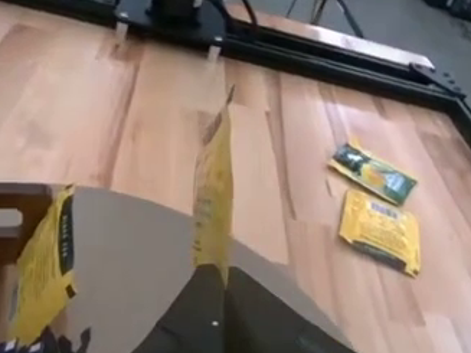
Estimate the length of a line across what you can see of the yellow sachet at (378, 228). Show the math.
True span ≈ 6.5 cm
Endpoints: (343, 212), (419, 248)
Span in pixels = √((419 − 343)² + (248 − 212)²) = 84 px
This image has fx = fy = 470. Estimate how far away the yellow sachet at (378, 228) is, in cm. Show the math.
Depth = focal length × true span / span in pixels = 470 × 6.5 / 84 = 36.4 cm
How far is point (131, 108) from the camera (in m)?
0.42
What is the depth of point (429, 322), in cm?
32.2
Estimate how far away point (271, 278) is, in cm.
31.2
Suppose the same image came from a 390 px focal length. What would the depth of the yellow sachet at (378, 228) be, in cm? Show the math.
Depth = focal length × true span / span in pixels = 390 × 6.5 / 84 = 30.2 cm
